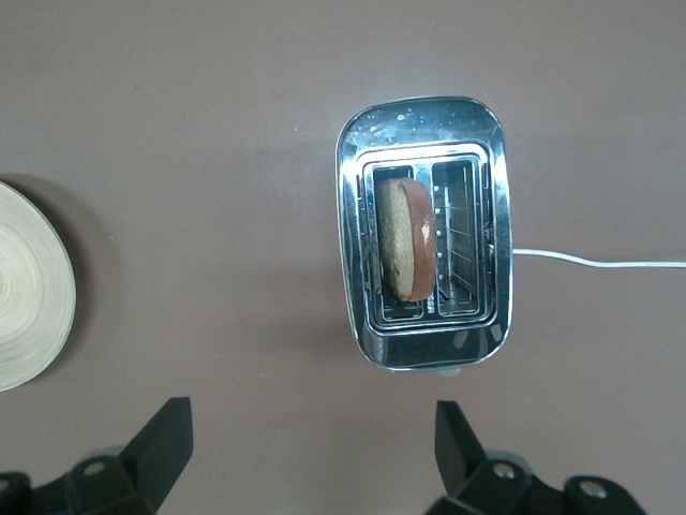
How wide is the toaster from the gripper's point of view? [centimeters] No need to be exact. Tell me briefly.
Around 15 cm across.
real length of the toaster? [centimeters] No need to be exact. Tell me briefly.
That's around 25 cm.
